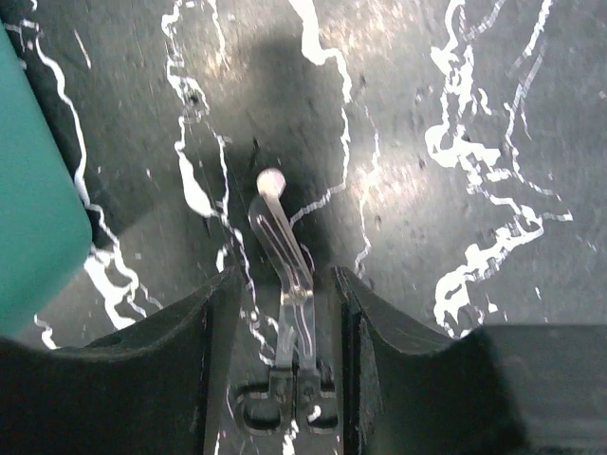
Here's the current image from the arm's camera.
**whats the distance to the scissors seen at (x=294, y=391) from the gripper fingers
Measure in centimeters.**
8 centimetres

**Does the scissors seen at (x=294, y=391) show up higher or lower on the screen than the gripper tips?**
lower

